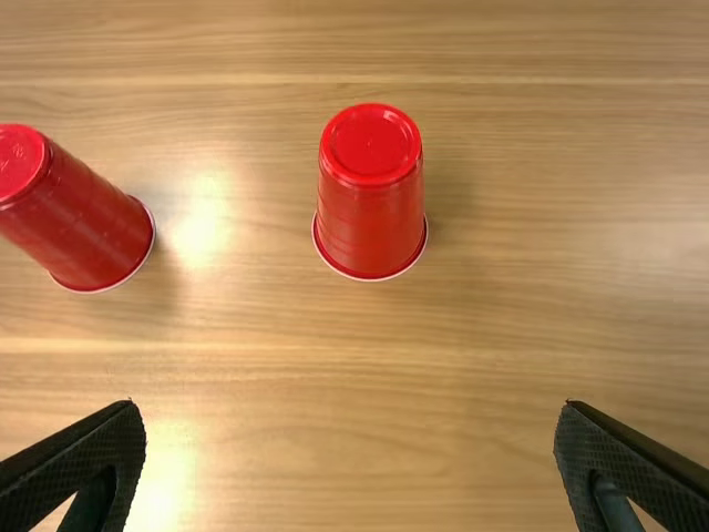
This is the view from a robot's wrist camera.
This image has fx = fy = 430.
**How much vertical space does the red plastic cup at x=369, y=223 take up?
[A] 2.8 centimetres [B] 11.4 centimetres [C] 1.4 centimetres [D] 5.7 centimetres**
B

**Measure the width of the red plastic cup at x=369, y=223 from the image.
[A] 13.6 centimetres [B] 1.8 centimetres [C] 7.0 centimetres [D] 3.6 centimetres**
C

